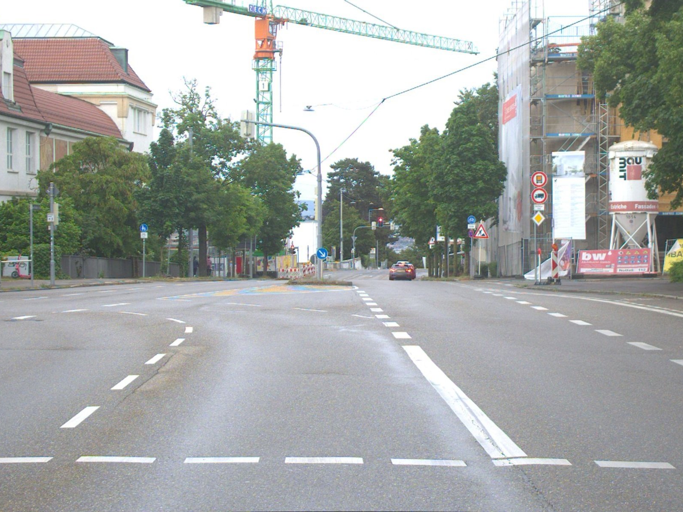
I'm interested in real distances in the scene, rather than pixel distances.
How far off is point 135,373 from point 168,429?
4957 mm

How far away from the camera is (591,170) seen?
7164 cm

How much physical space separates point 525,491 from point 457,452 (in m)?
1.59

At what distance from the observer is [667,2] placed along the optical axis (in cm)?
4919

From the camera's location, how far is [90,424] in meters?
12.0

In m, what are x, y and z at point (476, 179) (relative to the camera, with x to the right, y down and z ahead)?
(7.00, -3.92, 75.79)

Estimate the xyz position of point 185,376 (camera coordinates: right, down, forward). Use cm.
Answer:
(-170, 131, 1590)

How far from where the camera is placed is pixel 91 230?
6820 cm

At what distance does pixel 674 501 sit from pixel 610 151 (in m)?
67.2

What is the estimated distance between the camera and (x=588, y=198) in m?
71.9

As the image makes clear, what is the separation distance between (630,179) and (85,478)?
63.9 m

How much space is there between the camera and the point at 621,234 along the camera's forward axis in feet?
250

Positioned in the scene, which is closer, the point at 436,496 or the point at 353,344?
the point at 436,496

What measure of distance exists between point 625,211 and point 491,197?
766cm

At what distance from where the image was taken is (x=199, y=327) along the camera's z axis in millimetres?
24605

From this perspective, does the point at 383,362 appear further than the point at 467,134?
No

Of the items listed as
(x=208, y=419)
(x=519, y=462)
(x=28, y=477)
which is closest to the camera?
(x=28, y=477)

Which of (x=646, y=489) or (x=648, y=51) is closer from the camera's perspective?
(x=646, y=489)

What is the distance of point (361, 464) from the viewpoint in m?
9.78

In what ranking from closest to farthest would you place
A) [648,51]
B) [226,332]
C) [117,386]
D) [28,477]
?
[28,477], [117,386], [226,332], [648,51]

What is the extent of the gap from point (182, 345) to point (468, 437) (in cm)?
989

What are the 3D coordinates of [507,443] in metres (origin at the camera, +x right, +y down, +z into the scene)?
(1.23, 1.38, 10.87)

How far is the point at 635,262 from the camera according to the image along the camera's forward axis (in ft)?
229
